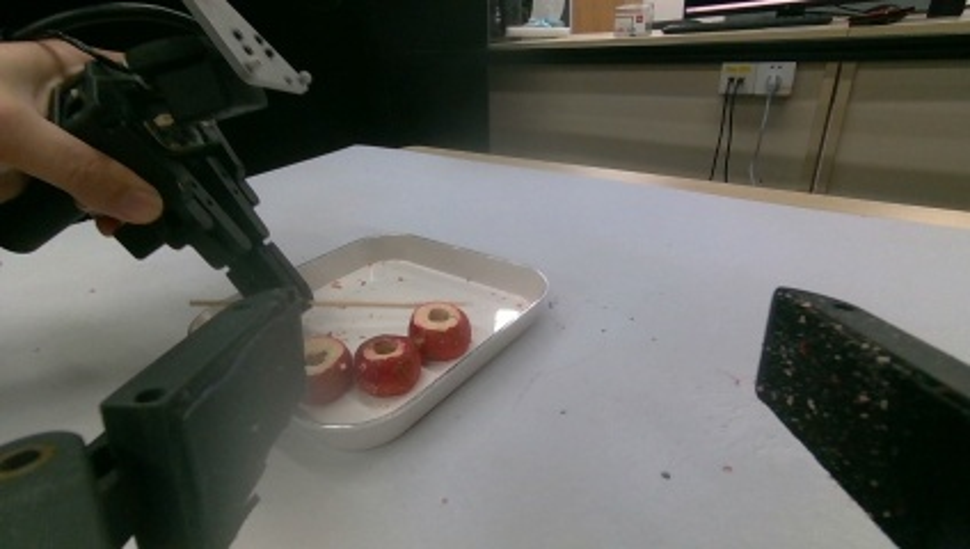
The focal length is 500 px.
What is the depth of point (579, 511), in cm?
16.2
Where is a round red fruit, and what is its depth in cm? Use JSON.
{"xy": [385, 357], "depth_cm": 21.0}
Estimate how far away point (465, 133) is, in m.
1.445
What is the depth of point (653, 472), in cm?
17.4
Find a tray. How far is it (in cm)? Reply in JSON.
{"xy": [394, 268], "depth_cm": 33.1}
